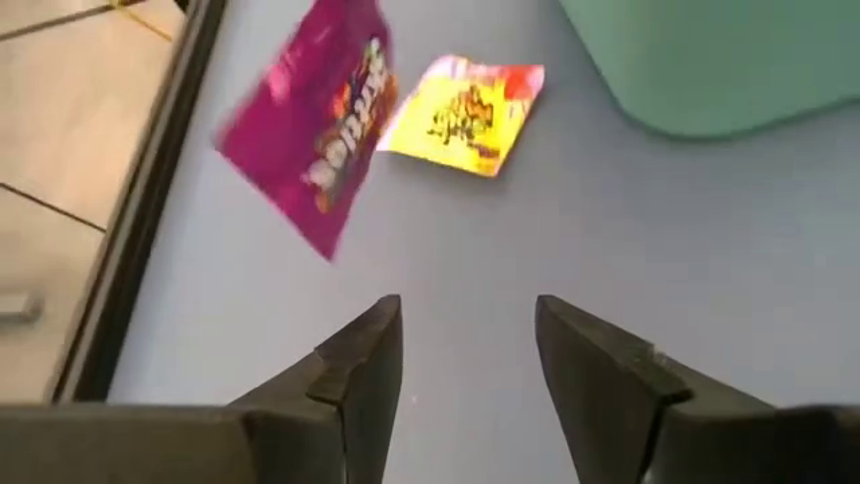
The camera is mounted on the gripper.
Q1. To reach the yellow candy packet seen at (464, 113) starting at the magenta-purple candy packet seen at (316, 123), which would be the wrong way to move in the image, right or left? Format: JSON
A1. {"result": "left"}

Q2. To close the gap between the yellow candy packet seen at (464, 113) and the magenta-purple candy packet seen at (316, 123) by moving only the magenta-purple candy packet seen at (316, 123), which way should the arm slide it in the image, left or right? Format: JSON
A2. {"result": "right"}

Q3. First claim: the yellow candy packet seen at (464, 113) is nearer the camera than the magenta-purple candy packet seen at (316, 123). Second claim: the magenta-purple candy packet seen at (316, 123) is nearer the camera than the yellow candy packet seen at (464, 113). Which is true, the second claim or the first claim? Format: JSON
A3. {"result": "the second claim"}

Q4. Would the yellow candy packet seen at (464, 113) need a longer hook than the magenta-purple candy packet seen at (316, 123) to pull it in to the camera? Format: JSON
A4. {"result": "yes"}

